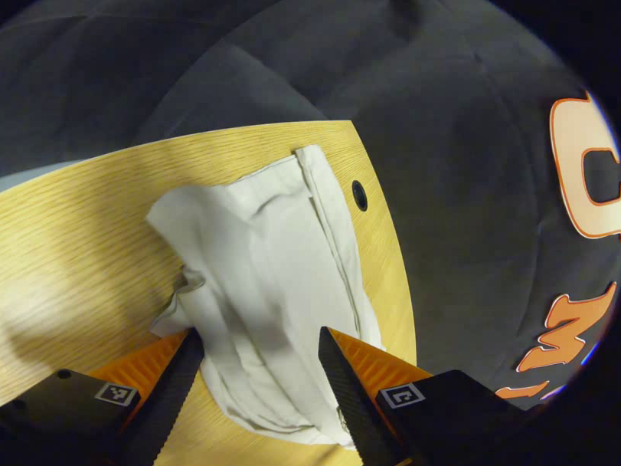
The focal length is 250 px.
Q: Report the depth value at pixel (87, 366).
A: 7.2 cm
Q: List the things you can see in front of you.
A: Pale cloth, wooden table, gripper fingers, black backdrop with orange-edged lettering
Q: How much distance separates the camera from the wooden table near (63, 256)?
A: 8.0 cm
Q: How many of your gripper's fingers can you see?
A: Two
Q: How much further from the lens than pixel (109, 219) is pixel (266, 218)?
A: 9.2 cm
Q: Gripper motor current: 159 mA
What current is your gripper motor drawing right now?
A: My gripper motor is drawing 159 mA.
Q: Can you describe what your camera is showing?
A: A crumpled off-white piece of fabric lies on a light wooden table between my two black and orange gripper fingers, with a black sheet bearing orange-edged lettering behind it.
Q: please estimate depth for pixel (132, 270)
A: 11.4 cm
